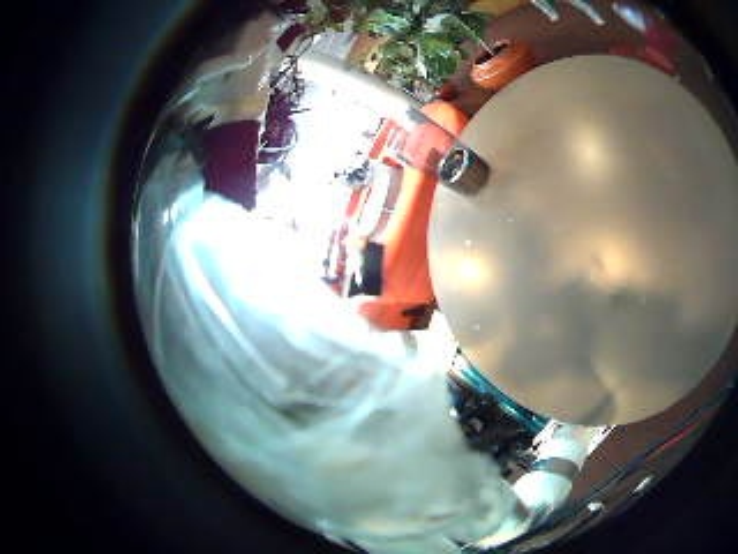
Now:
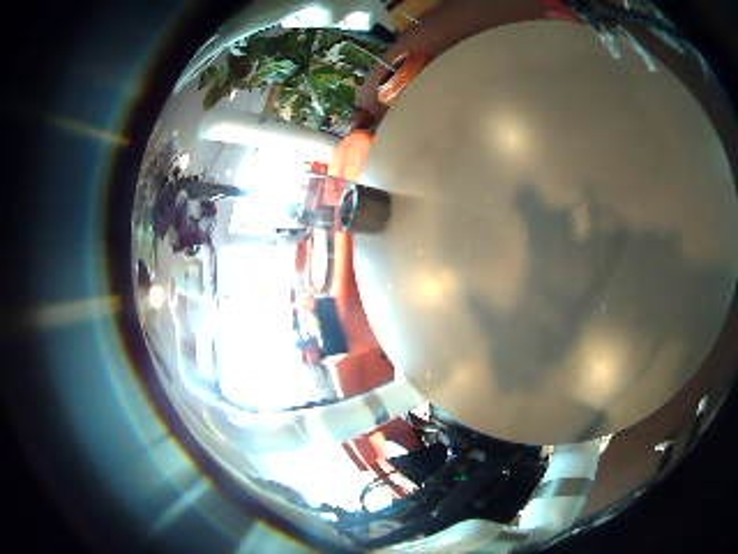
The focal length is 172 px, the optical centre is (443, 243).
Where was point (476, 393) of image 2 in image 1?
[518, 351]
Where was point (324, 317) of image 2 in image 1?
[368, 259]
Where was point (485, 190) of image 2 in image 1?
[581, 186]
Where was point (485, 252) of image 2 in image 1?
[569, 233]
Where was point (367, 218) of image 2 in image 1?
[468, 178]
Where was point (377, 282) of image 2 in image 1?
[452, 236]
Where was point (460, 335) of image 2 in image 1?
[524, 295]
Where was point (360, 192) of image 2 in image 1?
[470, 154]
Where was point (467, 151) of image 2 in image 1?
[572, 151]
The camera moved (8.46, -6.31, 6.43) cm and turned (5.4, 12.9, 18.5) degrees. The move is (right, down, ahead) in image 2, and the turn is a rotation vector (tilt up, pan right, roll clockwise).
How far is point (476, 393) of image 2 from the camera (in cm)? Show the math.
Same point in image 1: (518, 351)
Lens distortion: too large to triangulate
Estimated depth ~ 22.6 cm
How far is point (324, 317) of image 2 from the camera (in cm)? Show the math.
Same point in image 1: (368, 259)
Lens distortion: too large to triangulate
Estimated depth ~ 87.5 cm
